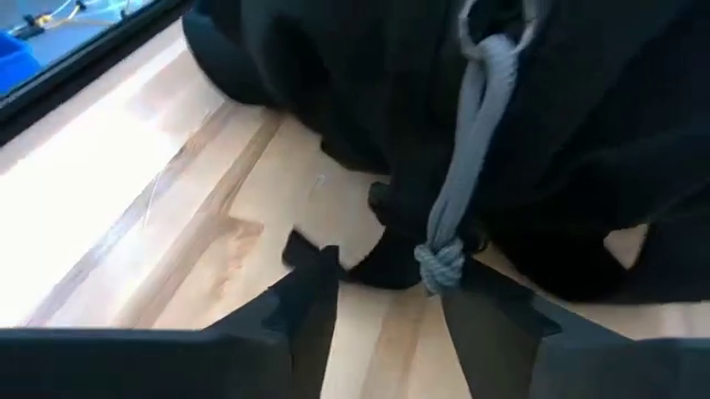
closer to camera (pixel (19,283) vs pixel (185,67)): pixel (19,283)
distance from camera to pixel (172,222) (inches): 8.3
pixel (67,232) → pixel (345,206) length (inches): 6.6
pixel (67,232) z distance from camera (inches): 8.3
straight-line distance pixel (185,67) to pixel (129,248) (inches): 8.1
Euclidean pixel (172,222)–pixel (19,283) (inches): 3.2
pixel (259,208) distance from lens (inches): 8.3
